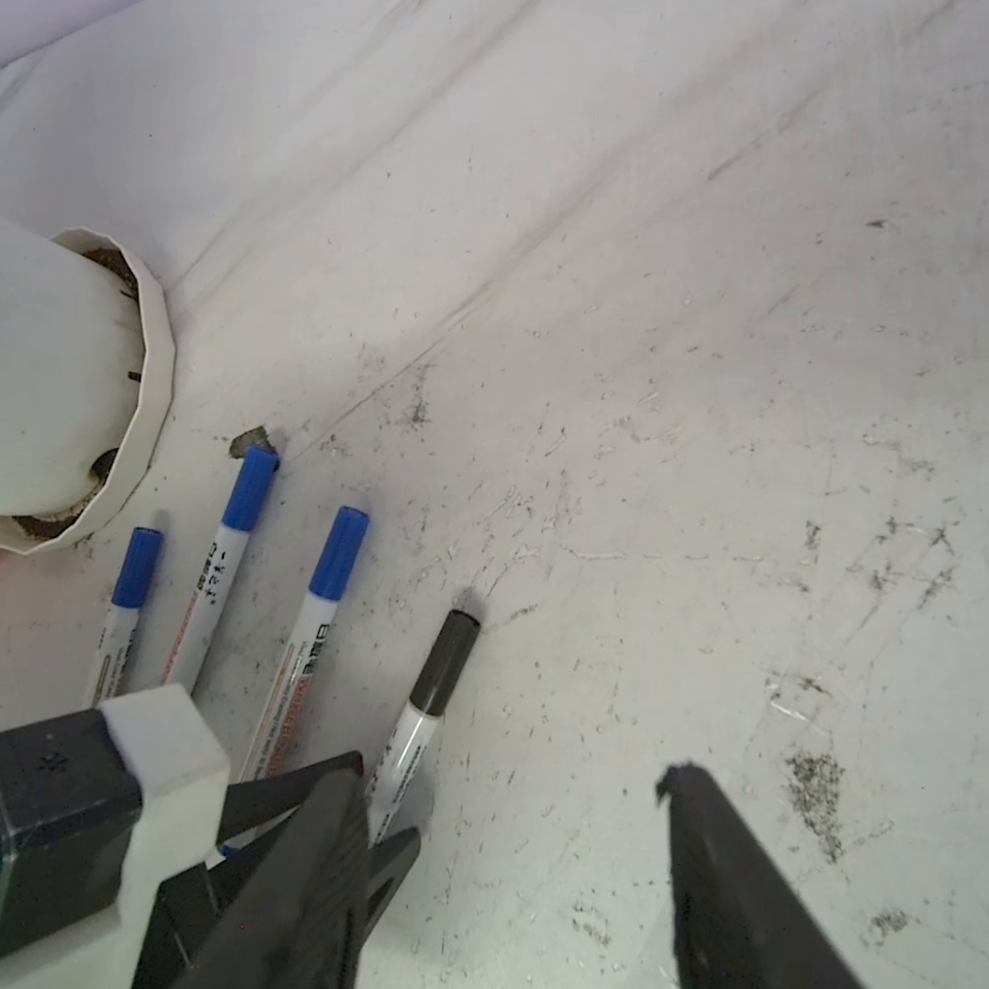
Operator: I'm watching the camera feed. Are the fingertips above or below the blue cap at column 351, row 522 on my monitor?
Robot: Below.
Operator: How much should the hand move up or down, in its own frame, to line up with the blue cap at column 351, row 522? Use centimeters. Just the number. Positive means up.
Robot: -7.2
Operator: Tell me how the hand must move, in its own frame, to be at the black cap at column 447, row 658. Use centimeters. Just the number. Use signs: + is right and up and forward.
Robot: (-2.3, -9.6, 12.4)
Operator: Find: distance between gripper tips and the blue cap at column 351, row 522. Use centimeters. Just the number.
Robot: 19.4
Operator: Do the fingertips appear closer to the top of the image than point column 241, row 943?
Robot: Yes.
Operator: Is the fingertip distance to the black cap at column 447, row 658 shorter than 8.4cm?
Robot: No.
